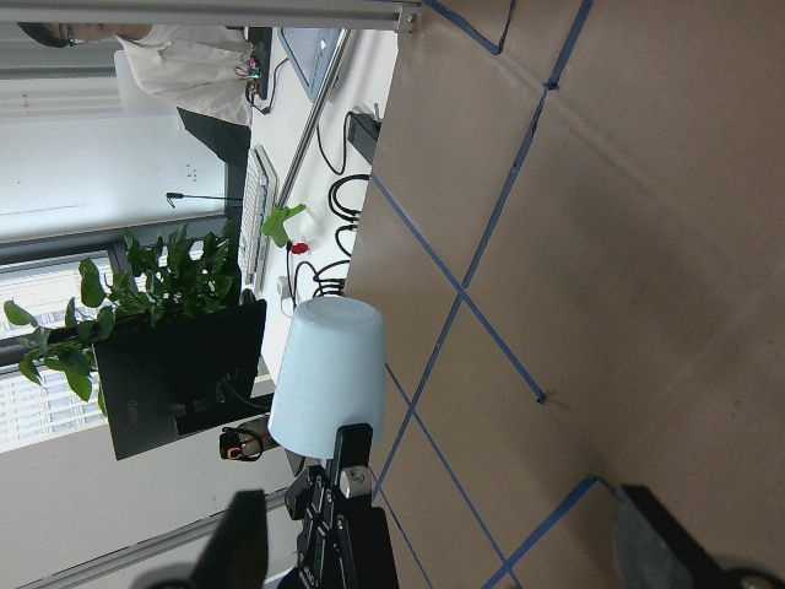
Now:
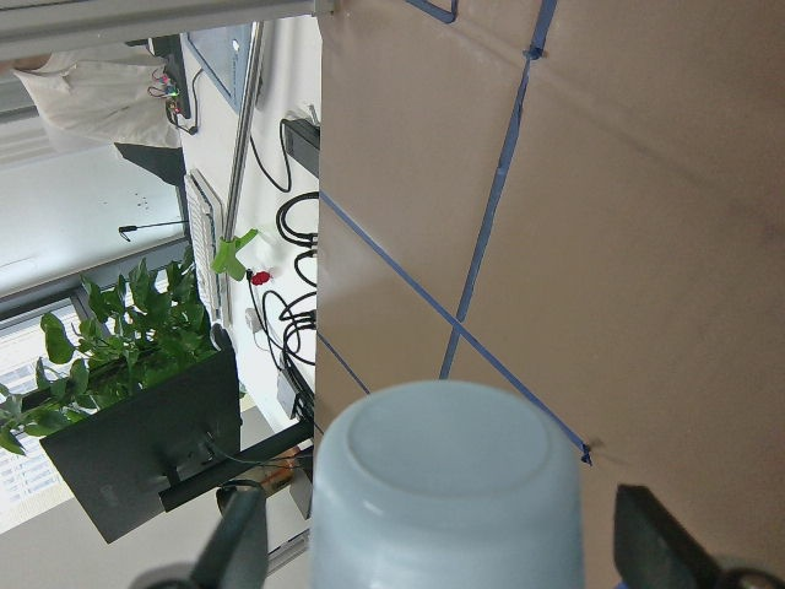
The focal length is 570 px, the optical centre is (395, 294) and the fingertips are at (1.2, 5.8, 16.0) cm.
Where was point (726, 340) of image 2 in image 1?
[648, 308]
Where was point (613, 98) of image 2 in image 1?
[598, 124]
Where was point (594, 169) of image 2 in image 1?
[578, 175]
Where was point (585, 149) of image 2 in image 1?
[574, 159]
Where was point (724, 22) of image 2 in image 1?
[673, 81]
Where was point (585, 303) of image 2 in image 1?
[558, 277]
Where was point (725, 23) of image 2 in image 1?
[674, 82]
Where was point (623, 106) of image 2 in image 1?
[604, 130]
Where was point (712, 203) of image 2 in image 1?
[650, 206]
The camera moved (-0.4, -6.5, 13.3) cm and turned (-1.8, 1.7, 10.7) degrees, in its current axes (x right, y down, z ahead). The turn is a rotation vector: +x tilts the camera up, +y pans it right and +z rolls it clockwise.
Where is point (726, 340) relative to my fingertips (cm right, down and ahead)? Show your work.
Same point in image 1: (648, 308)
Lens distortion: small
With the camera's turn undone = (648, 308) rotated by (1.8, -1.7, -10.7) degrees = (625, 245)
Disparity in x = 625 - 726 = -101 px
Pixels from centre = 625 - 395 = 230 px
Depth = (focal length * move right - pixels from centre * move ahead) / disparity = (570 * (-0.4) - 230 * 13.3) / (-101) = (-228 - 3059) / (-101) = -3287 / (-101) = 32.5 cm
Right of the camera = (x - centre x) * depth / focal length = (726 - 395) * 32.5 / 570 = 18.9 cm
Down from the camera = (y - centre y) * depth / focal length = (340 - 294) * 32.5 / 570 = 2.6 cm
Offset = (right, down, depth) - fingertips = (18.9, 2.6, 32.5) - (1.2, 5.8, 16.0) = (17.7, -3.2, 16.5) cm
Is that point where the fingertips would close? no
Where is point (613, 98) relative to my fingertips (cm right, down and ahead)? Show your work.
Same point in image 1: (598, 124)
Lens distortion: small
With the camera's turn undone = (598, 124) rotated by (1.8, -1.7, -10.7) degrees = (545, 73)
Disparity in x = 545 - 613 = -68 px
Pixels from centre = 545 - 395 = 150 px
Depth = (focal length * move right - pixels from centre * move ahead) / disparity = (570 * (-0.4) - 150 * 13.3) / (-68) = (-228 - 1995) / (-68) = -2223 / (-68) = 32.7 cm
Right of the camera = (x - centre x) * depth / focal length = (613 - 395) * 32.7 / 570 = 12.5 cm
Down from the camera = (y - centre y) * depth / focal length = (98 - 294) * 32.7 / 570 = -11.2 cm
Offset = (right, down, depth) - fingertips = (12.5, -11.2, 32.7) - (1.2, 5.8, 16.0) = (11.3, -17.0, 16.7) cm
Is that point where the fingertips would close? no
